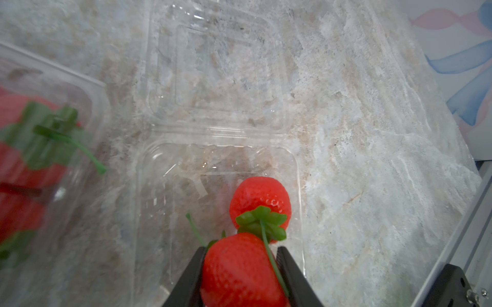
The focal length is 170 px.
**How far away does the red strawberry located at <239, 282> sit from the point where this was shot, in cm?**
6.9cm

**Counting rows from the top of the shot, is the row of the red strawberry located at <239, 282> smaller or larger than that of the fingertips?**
larger

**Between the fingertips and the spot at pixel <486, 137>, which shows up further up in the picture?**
the spot at pixel <486, 137>

